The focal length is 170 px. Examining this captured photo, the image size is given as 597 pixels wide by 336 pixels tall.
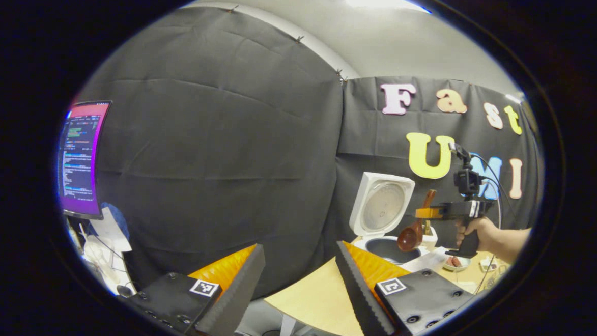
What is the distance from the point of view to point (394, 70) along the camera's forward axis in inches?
81.38

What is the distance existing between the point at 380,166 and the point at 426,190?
0.391 metres

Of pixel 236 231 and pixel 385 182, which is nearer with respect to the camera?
pixel 385 182

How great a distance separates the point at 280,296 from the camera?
1.132 feet

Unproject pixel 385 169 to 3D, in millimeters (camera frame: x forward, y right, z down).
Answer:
(1031, 613, 7)

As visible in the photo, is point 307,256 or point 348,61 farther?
point 348,61

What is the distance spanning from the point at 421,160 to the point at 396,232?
0.588 metres

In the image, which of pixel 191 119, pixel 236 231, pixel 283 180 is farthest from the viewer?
pixel 283 180

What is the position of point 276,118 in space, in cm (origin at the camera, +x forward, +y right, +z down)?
(81.8, -11.5, -29.5)

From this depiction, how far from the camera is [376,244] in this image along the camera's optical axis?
20.93 inches

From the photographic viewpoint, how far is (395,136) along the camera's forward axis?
102.1 centimetres

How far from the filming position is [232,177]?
0.669 metres

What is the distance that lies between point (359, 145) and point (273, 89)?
0.784m

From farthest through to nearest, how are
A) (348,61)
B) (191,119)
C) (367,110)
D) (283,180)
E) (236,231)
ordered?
1. (348,61)
2. (367,110)
3. (283,180)
4. (236,231)
5. (191,119)

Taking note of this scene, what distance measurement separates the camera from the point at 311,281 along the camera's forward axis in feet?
1.427

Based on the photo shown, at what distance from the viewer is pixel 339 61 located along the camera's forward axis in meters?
2.235

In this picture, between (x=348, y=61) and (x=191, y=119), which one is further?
(x=348, y=61)

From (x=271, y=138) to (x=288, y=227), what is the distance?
23.60 inches

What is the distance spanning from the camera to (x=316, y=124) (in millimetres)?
1062

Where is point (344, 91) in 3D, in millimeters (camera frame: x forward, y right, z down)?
(1396, 448, -861)

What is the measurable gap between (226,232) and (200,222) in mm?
143

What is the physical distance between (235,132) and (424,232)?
1059mm

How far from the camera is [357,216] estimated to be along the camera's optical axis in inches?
21.12
